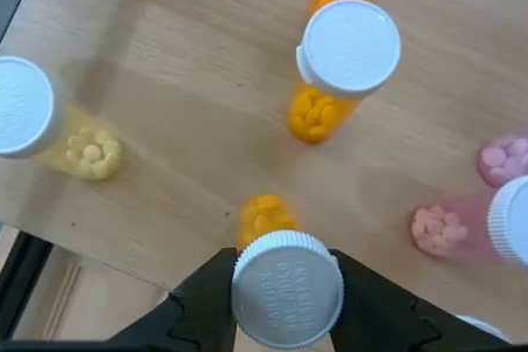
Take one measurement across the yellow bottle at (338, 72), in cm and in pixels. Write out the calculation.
Real size ≈ 2.2 cm
Endpoints: (303, 37), (363, 97)
Size in pixels = √((363 − 303)² + (97 − 37)²) = 85 px
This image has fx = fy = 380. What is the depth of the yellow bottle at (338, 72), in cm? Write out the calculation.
Distance from the camera = focal length × real size ÷ size in pixels = 380 × 2.2 ÷ 85 = 9.8 cm
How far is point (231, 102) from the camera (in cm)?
15.8
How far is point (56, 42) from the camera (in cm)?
16.0
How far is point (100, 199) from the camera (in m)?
0.16
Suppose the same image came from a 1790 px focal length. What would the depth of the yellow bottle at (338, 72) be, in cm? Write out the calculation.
Distance from the camera = focal length × real size ÷ size in pixels = 1790 × 2.2 ÷ 85 = 46.3 cm
